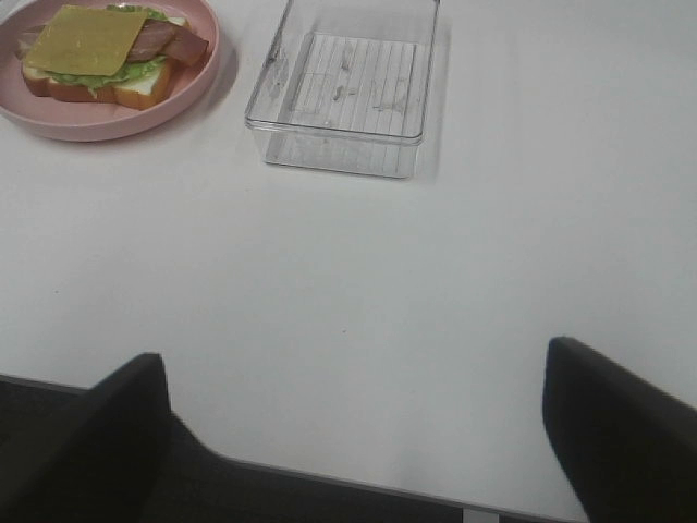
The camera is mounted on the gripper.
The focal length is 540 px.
Q: How much lateral travel brings the tool tip in line with the plate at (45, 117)?
A: left by 242 mm
Q: How much does the wrist need to advance for the fingertips to be even with the plate?
A: 363 mm
Q: by how far is the plate above or below the gripper axis in the wrist cam image
A: up by 6 mm
